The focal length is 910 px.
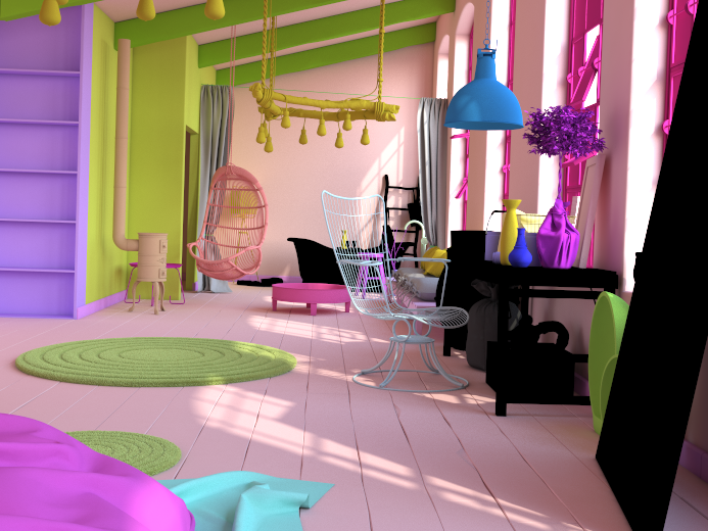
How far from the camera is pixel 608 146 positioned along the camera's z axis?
5309 millimetres

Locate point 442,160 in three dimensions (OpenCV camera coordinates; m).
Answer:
(1.21, -1.42, 12.24)

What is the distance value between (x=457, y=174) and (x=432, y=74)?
280 centimetres

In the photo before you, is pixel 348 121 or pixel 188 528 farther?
pixel 348 121

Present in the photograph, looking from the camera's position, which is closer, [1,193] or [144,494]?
[144,494]

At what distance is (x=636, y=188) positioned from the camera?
499 centimetres

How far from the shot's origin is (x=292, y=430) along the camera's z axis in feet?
14.8

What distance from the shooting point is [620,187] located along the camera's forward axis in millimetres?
5073

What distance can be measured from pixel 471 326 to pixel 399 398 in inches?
52.9

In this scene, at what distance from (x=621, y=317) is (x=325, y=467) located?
1.66 metres

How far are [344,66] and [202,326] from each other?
6.75 m

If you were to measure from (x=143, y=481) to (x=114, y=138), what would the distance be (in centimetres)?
780

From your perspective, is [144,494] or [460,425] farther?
[460,425]

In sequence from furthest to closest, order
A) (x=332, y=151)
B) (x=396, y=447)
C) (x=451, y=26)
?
(x=332, y=151) > (x=451, y=26) > (x=396, y=447)

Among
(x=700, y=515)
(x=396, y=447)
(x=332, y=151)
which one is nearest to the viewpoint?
(x=700, y=515)

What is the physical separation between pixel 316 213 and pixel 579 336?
866cm

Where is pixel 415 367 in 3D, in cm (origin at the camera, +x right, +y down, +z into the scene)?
(44, 73, 654)

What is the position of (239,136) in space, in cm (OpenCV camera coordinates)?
(-177, -200, 1401)

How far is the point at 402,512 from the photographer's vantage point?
10.9 feet

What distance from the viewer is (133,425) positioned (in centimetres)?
449

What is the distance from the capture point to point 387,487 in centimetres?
361

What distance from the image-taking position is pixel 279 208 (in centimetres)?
1410

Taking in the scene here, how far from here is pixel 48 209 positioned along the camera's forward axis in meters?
8.82
